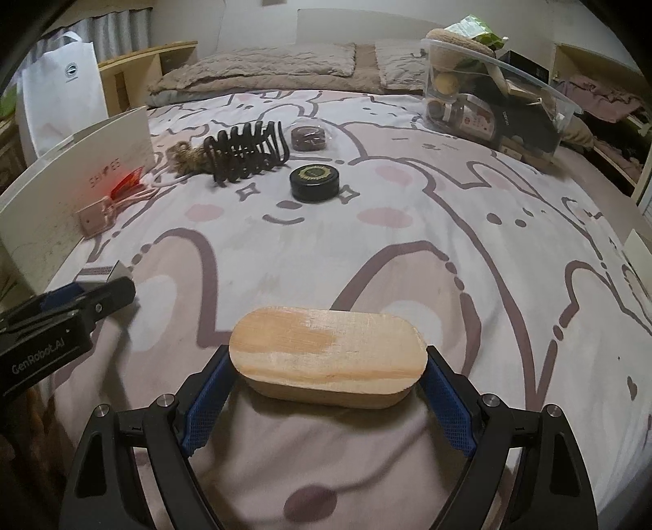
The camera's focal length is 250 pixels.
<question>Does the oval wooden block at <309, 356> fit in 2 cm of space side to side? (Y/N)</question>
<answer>N.</answer>
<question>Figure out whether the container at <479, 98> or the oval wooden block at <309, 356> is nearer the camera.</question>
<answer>oval wooden block</answer>
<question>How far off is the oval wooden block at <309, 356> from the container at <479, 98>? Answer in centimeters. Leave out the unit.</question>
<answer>56.2</answer>
